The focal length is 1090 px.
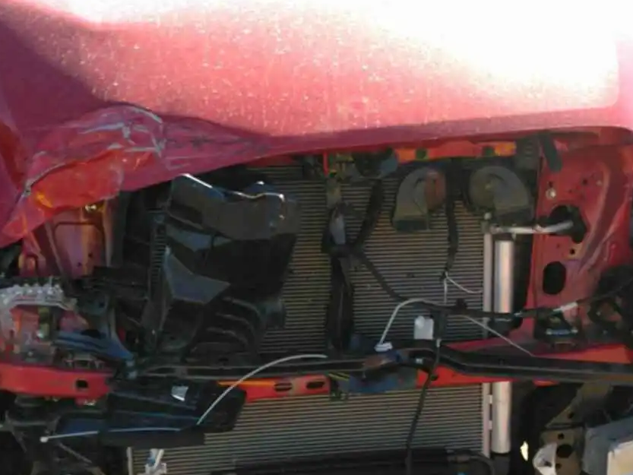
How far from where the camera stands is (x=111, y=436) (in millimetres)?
2133

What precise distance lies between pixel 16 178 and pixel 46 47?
293 mm

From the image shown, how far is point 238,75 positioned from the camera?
2119mm

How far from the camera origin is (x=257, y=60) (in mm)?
2155

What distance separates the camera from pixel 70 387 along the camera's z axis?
2.15 m

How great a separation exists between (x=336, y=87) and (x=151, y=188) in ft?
1.41

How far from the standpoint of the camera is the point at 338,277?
2.25m

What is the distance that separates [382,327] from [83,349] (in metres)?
0.62

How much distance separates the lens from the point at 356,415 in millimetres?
2442

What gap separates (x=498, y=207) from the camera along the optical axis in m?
2.20

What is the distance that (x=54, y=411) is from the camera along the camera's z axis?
7.30 feet

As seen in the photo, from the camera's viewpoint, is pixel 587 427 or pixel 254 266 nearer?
pixel 254 266

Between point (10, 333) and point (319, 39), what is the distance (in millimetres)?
848

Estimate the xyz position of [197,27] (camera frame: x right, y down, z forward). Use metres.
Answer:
(-0.24, -0.42, 2.24)

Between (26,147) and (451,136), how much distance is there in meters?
0.79

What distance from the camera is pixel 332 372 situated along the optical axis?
7.12 feet

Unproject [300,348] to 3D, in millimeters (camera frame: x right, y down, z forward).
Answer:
(-33, 236, 2308)

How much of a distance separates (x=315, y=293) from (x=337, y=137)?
418 mm

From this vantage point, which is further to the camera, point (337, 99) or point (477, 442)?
point (477, 442)

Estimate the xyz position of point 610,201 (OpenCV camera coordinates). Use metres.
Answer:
(0.62, -0.07, 2.29)
